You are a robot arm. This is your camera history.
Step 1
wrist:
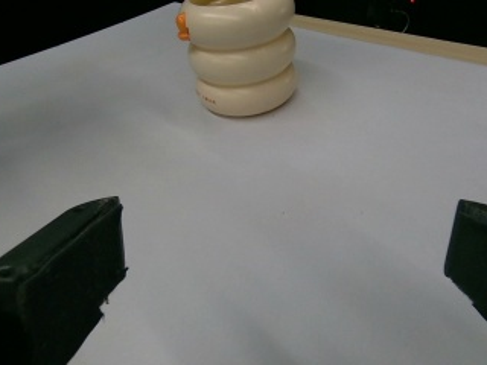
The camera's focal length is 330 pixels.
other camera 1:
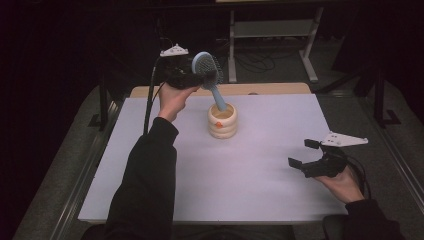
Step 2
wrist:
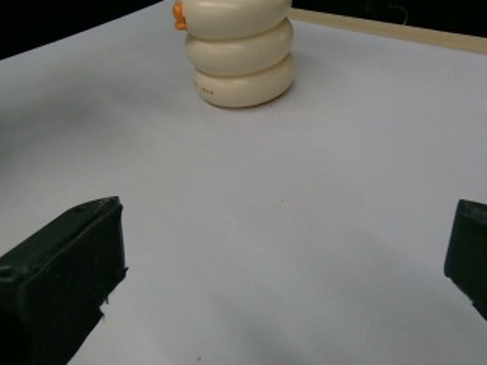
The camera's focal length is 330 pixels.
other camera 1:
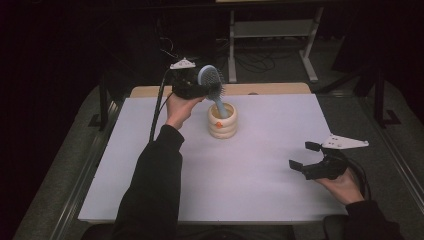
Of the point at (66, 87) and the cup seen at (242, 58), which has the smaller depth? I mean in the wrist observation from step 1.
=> The cup seen at (242, 58)
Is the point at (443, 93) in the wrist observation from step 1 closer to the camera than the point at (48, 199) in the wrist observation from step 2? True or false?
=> False
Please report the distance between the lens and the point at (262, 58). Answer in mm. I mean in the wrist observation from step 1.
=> 279 mm
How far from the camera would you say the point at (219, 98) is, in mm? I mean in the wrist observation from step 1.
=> 305 mm
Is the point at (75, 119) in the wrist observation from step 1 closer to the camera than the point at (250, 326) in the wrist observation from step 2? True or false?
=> False
